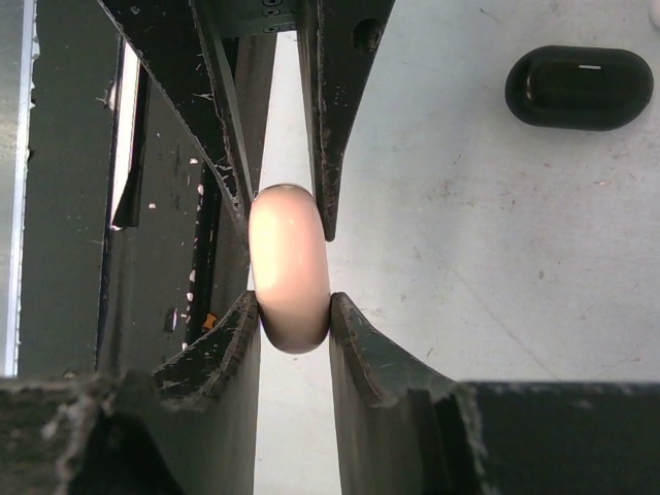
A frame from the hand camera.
Input: Quick check: width of the black pebble-shaped case?
Output: 1.5 in wide.
